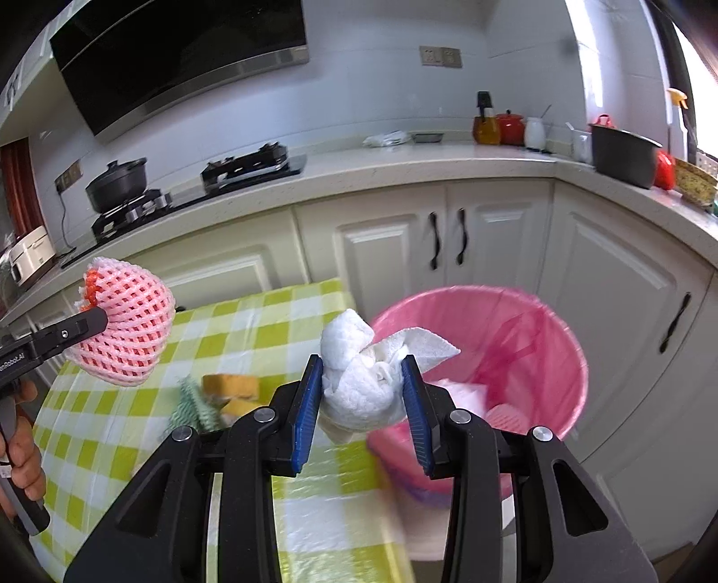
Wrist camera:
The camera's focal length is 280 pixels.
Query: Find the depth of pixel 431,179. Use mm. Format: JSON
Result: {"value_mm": 451}
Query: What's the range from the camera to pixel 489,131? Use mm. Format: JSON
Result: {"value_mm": 686}
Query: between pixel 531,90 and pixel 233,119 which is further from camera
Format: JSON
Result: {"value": "pixel 233,119"}
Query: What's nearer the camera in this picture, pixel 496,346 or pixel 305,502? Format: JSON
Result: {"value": "pixel 305,502"}
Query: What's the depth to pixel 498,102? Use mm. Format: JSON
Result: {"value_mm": 832}
